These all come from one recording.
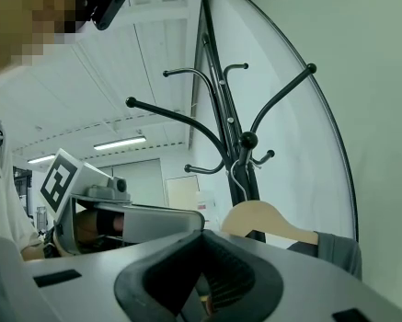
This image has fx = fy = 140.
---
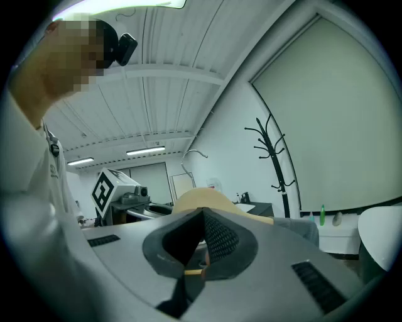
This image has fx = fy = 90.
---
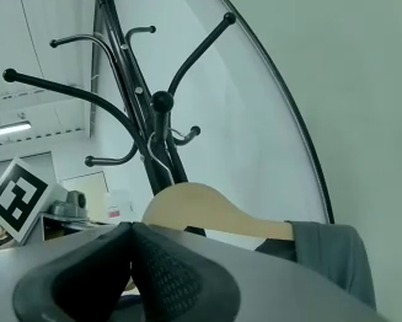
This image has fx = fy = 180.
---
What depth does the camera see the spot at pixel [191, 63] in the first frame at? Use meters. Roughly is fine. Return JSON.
{"estimate_m": 1.4}
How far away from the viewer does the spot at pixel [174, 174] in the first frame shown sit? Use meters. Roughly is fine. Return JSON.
{"estimate_m": 4.2}
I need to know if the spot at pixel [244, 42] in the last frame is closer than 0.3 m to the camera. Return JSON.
{"estimate": false}
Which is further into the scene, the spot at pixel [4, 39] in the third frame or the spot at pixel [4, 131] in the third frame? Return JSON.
{"estimate": "spot at pixel [4, 131] in the third frame"}
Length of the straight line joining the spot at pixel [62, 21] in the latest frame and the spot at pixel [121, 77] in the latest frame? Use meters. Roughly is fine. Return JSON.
{"estimate_m": 1.7}
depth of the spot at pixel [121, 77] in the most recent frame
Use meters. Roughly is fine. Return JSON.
{"estimate_m": 0.3}
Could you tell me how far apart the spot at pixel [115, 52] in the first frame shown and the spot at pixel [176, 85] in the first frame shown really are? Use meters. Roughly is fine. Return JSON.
{"estimate_m": 1.0}
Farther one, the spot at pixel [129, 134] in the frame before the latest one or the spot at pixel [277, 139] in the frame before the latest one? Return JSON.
{"estimate": "spot at pixel [129, 134] in the frame before the latest one"}
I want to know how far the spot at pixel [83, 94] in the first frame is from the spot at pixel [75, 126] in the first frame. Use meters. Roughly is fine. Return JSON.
{"estimate_m": 1.1}
